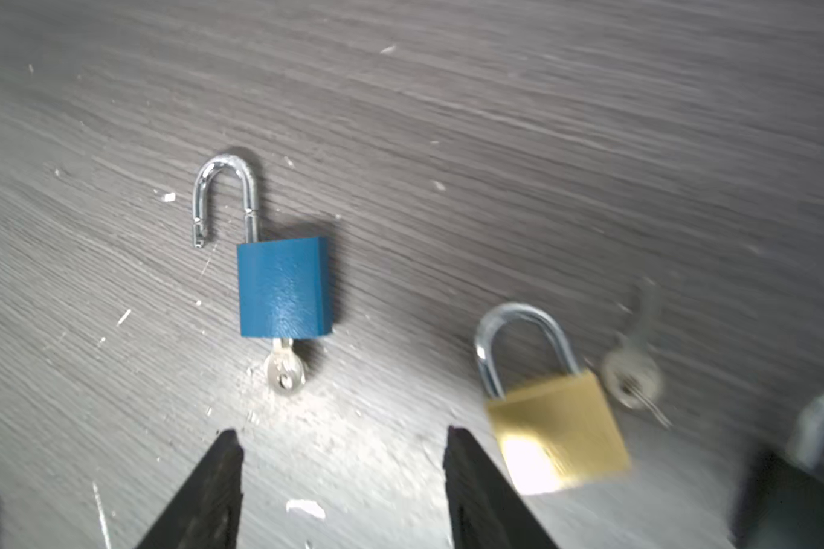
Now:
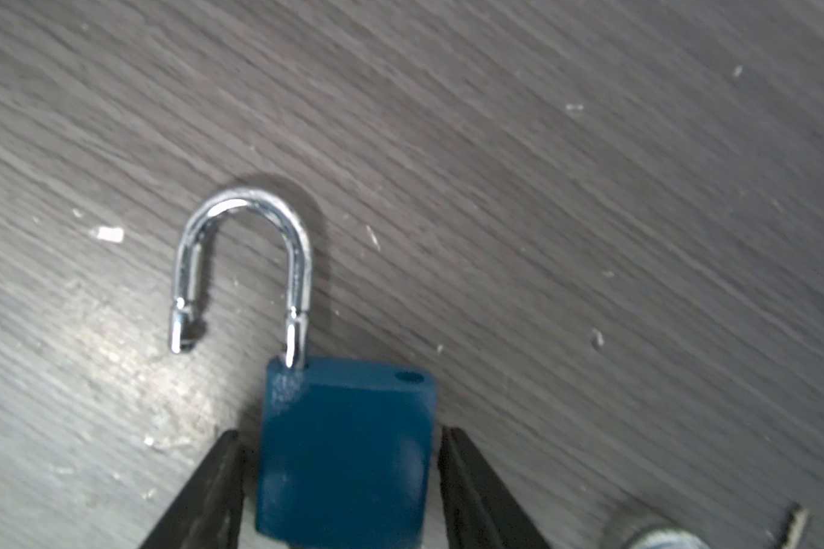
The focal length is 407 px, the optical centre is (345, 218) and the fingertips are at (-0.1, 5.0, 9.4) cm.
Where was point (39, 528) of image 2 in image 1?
[158, 358]
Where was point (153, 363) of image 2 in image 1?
[196, 259]
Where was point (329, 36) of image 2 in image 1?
[250, 64]
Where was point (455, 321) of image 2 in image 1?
[343, 198]
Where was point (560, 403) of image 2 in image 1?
[423, 235]
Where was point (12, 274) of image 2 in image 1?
[134, 228]
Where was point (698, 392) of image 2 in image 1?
[526, 207]
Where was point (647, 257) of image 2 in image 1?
[460, 123]
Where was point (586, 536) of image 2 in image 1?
[462, 326]
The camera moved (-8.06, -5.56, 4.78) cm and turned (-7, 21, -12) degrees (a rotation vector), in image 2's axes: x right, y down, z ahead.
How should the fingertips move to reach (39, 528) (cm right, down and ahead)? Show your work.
Match in image 1: (158, 358)
Lens distortion: small
With the camera's turn undone = (158, 358) rotated by (7, -21, 12) degrees = (-90, 267)
Parallax in y = 267 − 528 = -261 px
Pixels from centre = 267 − 218 = 49 px
Depth = (focal length × move down − pixels from centre × move ahead) / parallax = (407 × (-5.56) − 49 × 4.78) / (-261) = (-2262.92 − 234.22) / (-261) = -2497.14 / (-261) = 9.6 cm
Right of the camera ≈ -7.2 cm
Down from the camera ≈ 6.9 cm
Offset = (right, down, depth) − fingertips = (-7.2, 6.9, 9.6) − (-0.1, 5.0, 9.4) = (-7.1, 1.9, 0.2) cm
Would the fingertips close on that exact spot? no
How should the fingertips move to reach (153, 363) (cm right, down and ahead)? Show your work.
Match in image 1: (196, 259)
Lens distortion: small
With the camera's turn undone = (196, 259) rotated by (7, -21, 12) degrees = (-10, 155)
Parallax in y = 155 − 363 = -208 px
Pixels from centre = 155 − 218 = -63 px
Depth = (focal length × move down − pixels from centre × move ahead) / parallax = (407 × (-5.56) − (-63) × 4.78) / (-208) = (-2262.92 − (-301.14)) / (-208) = -1961.78 / (-208) = 9.4 cm
Right of the camera ≈ -4.4 cm
Down from the camera ≈ 3.2 cm
Offset = (right, down, depth) − fingertips = (-4.4, 3.2, 9.4) − (-0.1, 5.0, 9.4) = (-4.3, -1.8, 0.0) cm
Would the fingertips close on that exact spot? maybe
